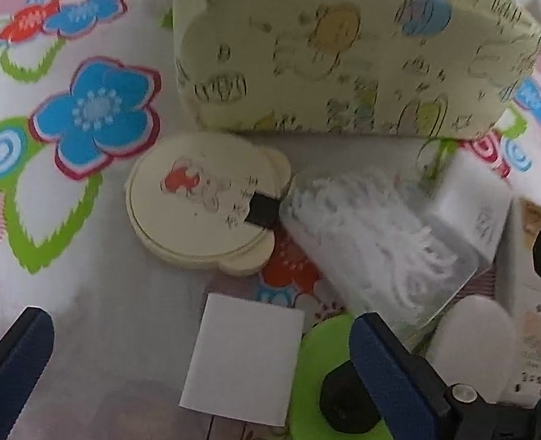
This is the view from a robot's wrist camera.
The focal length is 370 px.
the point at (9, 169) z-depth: 17.0 centimeters
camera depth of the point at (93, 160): 18.0 centimeters
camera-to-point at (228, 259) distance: 15.9 centimeters
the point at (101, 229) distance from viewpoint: 16.4 centimeters
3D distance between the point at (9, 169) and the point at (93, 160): 5.4 centimeters
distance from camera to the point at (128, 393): 13.5 centimeters
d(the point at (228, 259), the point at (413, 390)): 10.0 centimeters
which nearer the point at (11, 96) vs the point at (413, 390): The point at (413, 390)
